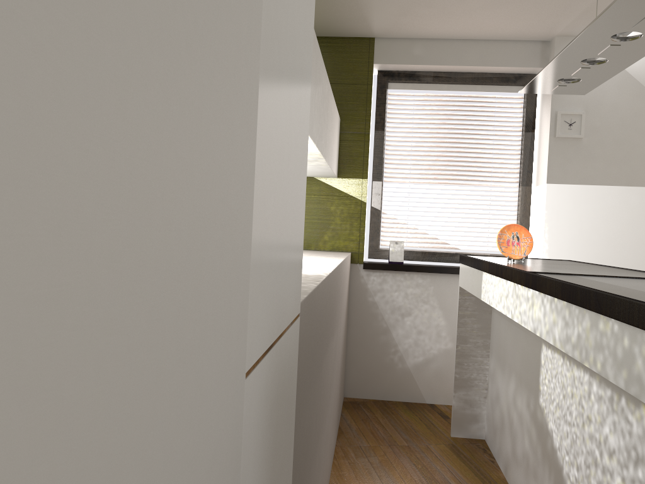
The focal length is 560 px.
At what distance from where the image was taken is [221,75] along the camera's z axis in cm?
51

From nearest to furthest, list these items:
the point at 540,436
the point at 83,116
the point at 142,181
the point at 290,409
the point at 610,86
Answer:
the point at 83,116 < the point at 142,181 < the point at 290,409 < the point at 540,436 < the point at 610,86

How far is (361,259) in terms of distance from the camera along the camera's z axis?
4144mm

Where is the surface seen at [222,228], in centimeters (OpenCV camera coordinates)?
(-10, -1, 54)

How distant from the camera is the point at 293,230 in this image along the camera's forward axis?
1035mm

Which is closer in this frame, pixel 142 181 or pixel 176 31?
pixel 142 181

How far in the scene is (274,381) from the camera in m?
0.91

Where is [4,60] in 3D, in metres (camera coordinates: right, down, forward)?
(-0.12, -0.07, 0.21)

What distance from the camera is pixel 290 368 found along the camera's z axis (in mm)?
1089

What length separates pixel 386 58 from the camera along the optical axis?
13.5 feet

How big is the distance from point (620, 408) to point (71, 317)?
1.77m

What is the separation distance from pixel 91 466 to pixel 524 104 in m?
4.37

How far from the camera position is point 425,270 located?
13.3ft

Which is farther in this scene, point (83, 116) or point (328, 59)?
point (328, 59)

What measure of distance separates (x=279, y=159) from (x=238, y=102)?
277mm

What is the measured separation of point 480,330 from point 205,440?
314cm

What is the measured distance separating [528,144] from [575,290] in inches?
116

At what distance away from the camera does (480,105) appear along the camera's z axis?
4.24 metres

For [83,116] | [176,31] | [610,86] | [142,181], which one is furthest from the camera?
[610,86]

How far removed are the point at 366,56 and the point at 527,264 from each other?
2.17 m

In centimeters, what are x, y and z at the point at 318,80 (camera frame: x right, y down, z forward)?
(-2, -73, 253)

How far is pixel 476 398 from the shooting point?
3448 millimetres

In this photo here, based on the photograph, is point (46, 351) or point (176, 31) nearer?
point (46, 351)
